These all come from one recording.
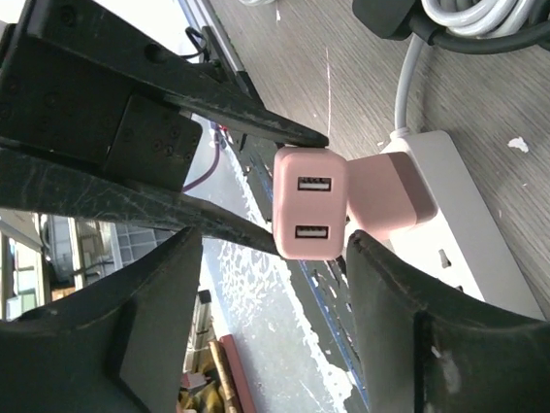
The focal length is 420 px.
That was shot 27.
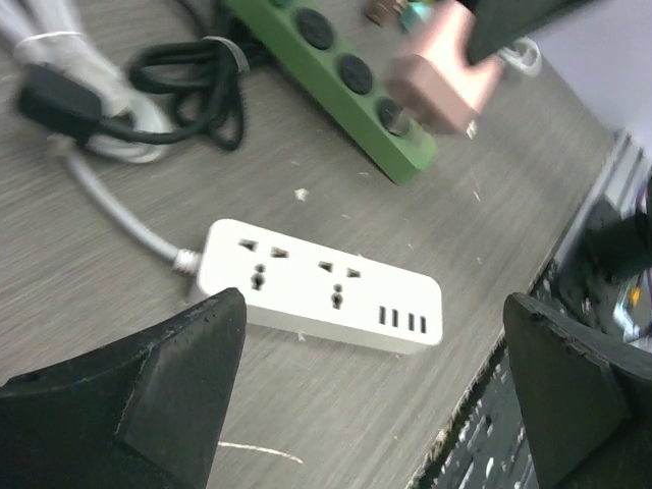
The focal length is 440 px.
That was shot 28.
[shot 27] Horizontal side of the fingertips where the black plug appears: right
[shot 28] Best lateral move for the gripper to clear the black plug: right.
